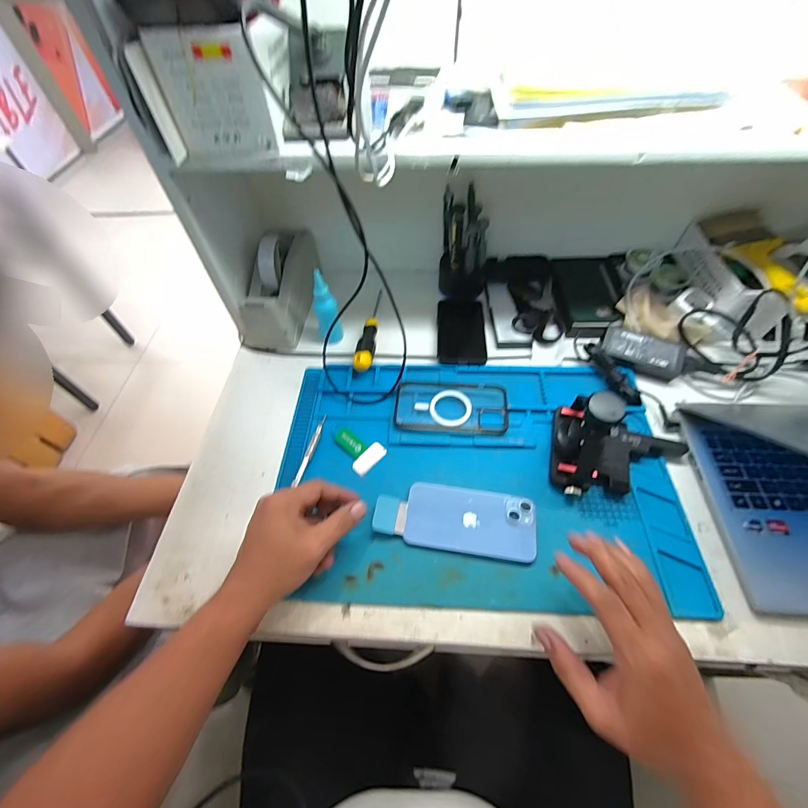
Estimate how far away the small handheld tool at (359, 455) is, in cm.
49.4
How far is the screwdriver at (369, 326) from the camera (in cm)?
60.4
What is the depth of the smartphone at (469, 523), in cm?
43.2
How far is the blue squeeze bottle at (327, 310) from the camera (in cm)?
56.7
